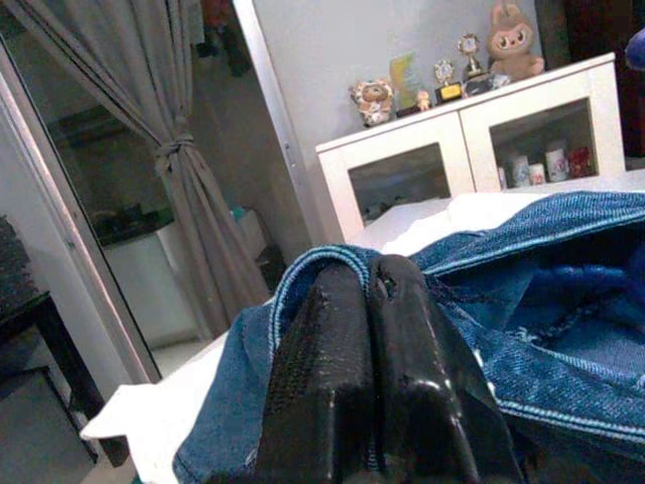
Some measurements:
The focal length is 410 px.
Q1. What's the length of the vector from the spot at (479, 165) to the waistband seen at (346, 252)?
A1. 1.039 m

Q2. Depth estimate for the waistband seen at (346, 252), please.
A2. 0.089 m

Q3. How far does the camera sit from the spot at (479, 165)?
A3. 1.033 m

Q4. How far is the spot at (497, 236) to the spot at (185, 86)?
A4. 1.332 m

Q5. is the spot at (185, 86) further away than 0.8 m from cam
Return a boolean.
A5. true

